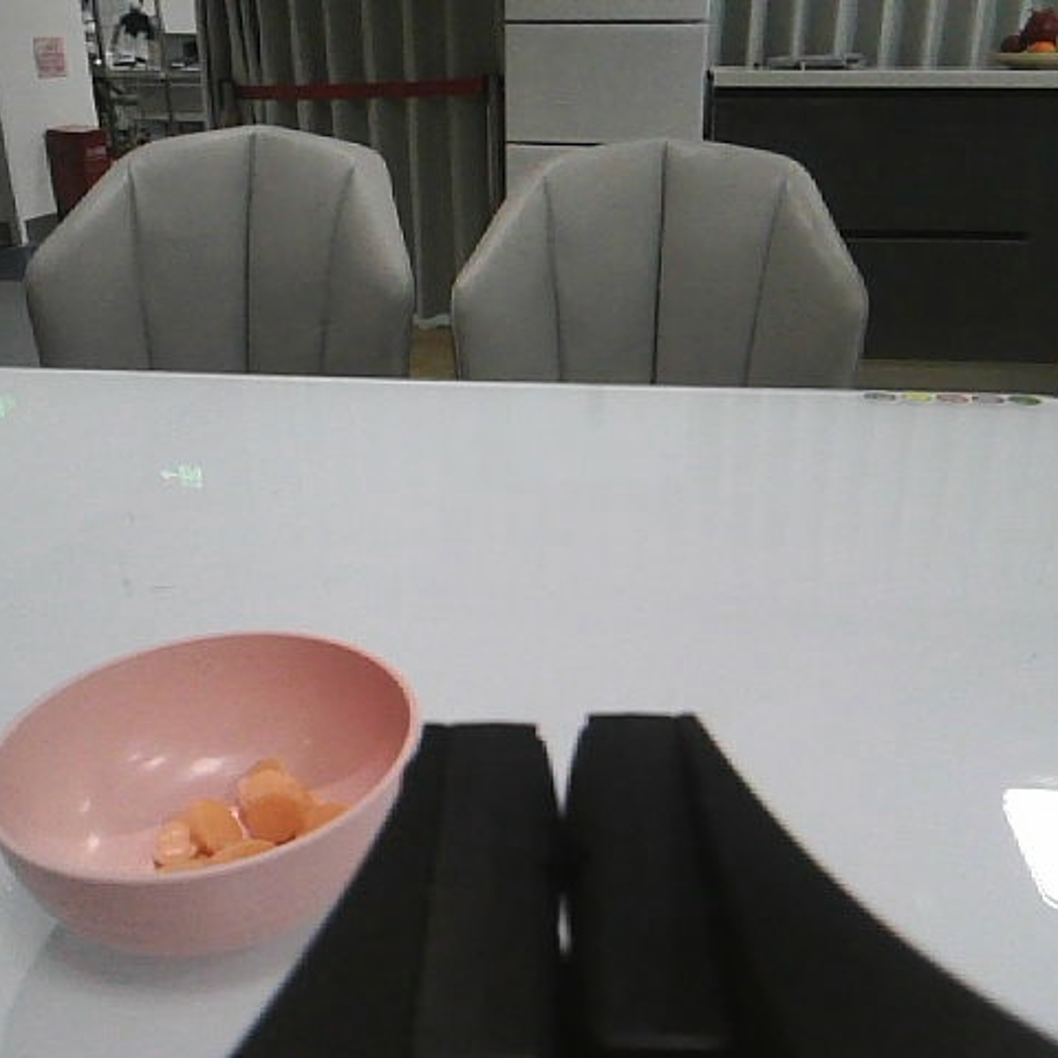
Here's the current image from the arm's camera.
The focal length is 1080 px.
[request] i wonder if the pink bowl is wider than 300 mm
[reply] Nope.
